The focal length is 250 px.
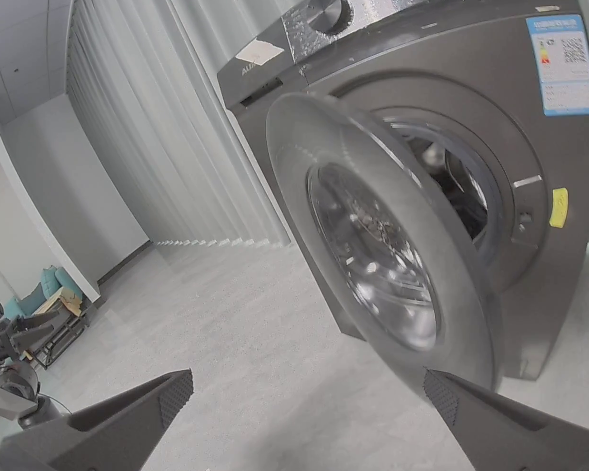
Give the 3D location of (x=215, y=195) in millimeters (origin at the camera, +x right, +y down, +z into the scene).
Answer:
(-573, -296, 1760)

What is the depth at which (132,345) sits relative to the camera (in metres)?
1.367

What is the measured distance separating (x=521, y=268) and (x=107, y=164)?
13.569ft

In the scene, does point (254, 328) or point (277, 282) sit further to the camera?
point (277, 282)

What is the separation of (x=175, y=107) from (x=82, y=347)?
2.178 m

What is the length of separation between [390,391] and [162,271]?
95.10 inches

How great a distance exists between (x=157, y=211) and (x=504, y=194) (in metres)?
3.101

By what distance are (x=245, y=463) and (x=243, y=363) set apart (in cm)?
38.4

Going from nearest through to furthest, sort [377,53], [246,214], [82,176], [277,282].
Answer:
[377,53]
[277,282]
[246,214]
[82,176]

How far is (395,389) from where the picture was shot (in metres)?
0.562

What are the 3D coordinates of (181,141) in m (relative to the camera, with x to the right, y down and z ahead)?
(-0.795, -0.668, 1.608)

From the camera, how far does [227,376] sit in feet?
2.801

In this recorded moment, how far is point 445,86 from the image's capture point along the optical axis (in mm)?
248

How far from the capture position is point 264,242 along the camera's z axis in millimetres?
1755

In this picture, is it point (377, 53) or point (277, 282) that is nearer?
point (377, 53)

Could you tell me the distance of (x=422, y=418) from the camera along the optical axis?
18.22 inches

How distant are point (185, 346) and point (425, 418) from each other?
1.113 meters

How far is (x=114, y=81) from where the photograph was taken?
5.487 feet

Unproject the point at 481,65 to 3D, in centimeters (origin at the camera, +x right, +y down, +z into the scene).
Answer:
(20.9, -19.6, 20.4)

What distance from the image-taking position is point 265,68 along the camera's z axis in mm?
376

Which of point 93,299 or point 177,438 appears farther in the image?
point 93,299

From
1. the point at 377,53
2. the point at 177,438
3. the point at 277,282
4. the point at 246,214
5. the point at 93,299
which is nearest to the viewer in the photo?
the point at 377,53

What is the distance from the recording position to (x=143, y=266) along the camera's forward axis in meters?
2.885
